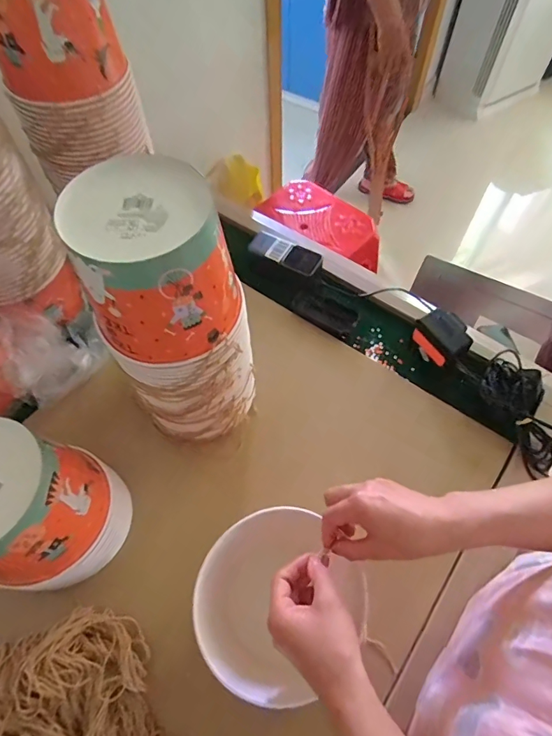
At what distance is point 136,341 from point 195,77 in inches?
48.33

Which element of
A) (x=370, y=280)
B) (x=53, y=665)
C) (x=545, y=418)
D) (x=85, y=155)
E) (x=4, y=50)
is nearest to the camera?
(x=53, y=665)

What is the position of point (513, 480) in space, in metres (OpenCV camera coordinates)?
(0.316, 0.150, 0.567)

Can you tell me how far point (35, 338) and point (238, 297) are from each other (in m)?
0.371

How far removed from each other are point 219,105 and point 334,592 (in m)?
1.452

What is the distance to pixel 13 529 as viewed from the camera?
1.233ft

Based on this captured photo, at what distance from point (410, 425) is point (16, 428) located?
18.91 inches

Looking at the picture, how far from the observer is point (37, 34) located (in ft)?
1.551

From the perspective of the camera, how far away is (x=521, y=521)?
349mm

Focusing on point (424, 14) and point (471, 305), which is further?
point (424, 14)

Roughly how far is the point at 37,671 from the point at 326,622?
0.311 metres

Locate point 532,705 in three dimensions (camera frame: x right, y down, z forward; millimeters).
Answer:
(171, 224, 284)

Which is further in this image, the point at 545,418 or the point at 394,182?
the point at 394,182

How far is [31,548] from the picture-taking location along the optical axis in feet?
1.320

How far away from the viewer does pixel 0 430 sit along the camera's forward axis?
41.6 centimetres

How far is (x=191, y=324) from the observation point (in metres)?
0.400

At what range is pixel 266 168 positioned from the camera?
1.548m

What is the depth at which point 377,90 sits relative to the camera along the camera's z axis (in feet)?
4.709

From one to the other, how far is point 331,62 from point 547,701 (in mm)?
1659

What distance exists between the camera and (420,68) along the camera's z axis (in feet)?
7.026

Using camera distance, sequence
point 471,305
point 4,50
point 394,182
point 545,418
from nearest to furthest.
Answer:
point 4,50, point 545,418, point 471,305, point 394,182

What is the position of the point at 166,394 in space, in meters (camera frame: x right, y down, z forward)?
(-0.127, 0.030, 0.491)

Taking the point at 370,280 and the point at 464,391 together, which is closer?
the point at 464,391
